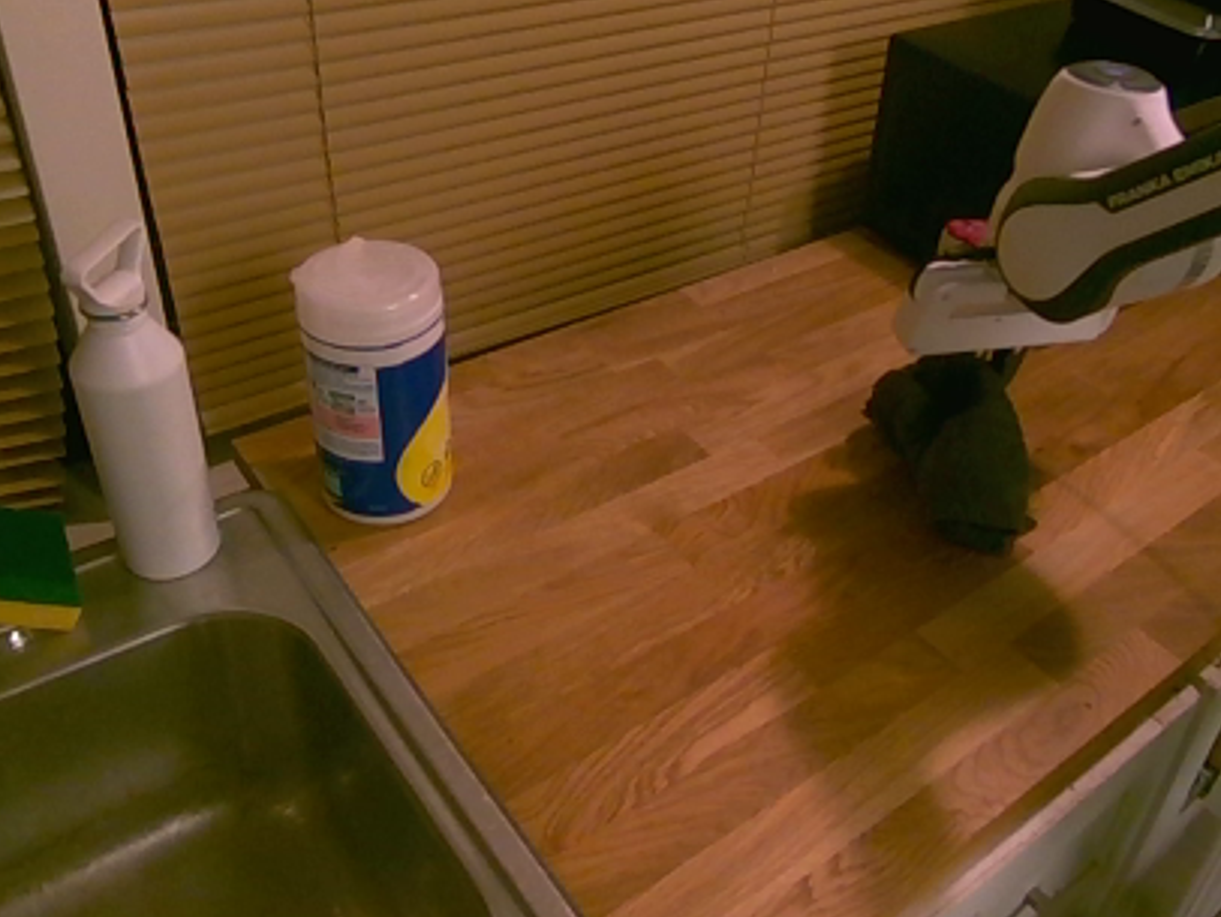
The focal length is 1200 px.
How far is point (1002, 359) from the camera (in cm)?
102.6
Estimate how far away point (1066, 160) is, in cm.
86.2
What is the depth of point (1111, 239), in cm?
74.5
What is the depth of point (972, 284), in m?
0.939
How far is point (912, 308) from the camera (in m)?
0.955
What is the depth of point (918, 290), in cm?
94.3
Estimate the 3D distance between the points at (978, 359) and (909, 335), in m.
0.088
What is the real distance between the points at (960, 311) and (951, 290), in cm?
3.1
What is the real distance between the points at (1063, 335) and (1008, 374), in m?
0.058
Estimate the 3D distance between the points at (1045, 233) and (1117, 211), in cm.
5.2
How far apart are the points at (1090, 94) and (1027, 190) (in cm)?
9.5
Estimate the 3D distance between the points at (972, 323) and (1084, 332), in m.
0.119
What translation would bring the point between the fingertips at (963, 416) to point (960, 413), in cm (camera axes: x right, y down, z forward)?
-0.8, -0.4, -2.3
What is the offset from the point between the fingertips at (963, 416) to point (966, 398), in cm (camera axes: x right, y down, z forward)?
-0.5, -1.8, -3.5
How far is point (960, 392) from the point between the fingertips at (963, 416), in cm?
4.5
